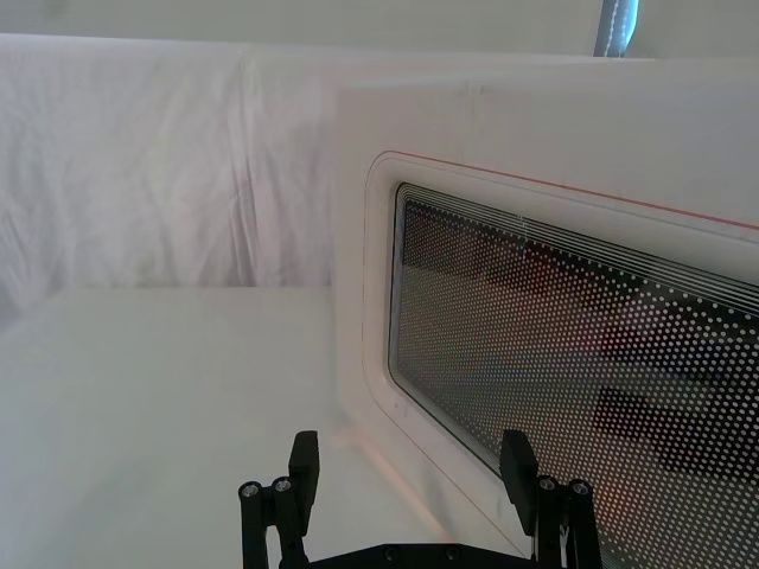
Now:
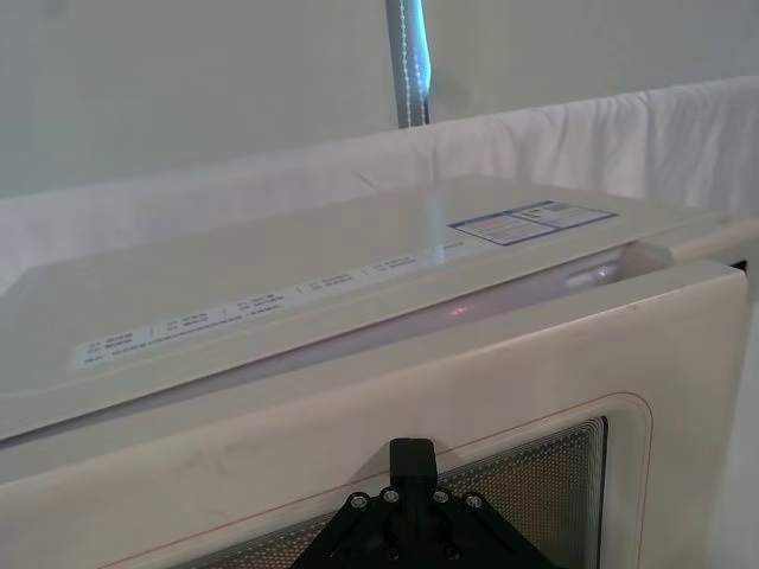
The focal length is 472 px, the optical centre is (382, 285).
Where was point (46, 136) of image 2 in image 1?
[315, 24]
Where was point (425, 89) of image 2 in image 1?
[625, 42]
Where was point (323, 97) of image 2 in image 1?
[531, 34]
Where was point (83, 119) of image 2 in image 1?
[344, 15]
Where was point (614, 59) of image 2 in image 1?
out of view
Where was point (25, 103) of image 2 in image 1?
out of view
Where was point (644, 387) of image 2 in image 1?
out of view
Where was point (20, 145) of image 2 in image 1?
[296, 27]
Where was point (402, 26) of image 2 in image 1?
out of view
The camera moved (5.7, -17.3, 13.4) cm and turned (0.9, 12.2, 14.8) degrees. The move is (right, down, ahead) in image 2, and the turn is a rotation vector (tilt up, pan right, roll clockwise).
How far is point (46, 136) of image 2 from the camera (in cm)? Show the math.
Same point in image 1: (315, 24)
Lens distortion: small
Without the rotation = (315, 24) rotated by (-0.9, -12.2, -14.8) degrees = (140, 56)
Parallax in x = 140 - 46 = 94 px
Pixels from centre = 140 - 382 = -242 px
Depth = (focal length × move right - pixels from centre × move ahead) / parallax = (472 × 5.7 - (-242) × 13.4) / 94 = (2690.4 - (-3242.8)) / 94 = 5933.2 / 94 = 63.1 cm
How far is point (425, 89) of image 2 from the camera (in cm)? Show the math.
Same point in image 1: (625, 42)
Lens distortion: small
Without the rotation = (625, 42) rotated by (-0.9, -12.2, -14.8) degrees = (447, 29)
Parallax in y = 29 - 89 = -60 px
Pixels from centre = 29 - 285 = -256 px
Depth = (focal length × move down - pixels from centre × move ahead) / parallax = (472 × (-17.3) - (-256) × 13.4) / (-60) = (-8165.6 - (-3430.4)) / (-60) = -4735.2 / (-60) = 78.9 cm
